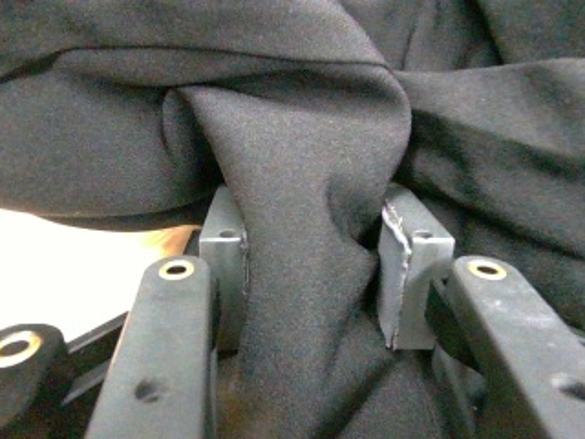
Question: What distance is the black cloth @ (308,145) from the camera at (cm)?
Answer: 8.9 centimeters

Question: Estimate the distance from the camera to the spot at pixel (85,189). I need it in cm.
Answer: 9.9 centimeters

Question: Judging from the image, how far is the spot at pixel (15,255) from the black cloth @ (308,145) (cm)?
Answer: 10.4 centimeters

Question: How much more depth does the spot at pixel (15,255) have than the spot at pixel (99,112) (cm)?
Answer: 2.9 centimeters

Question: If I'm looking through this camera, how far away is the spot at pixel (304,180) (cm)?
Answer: 8.7 centimeters

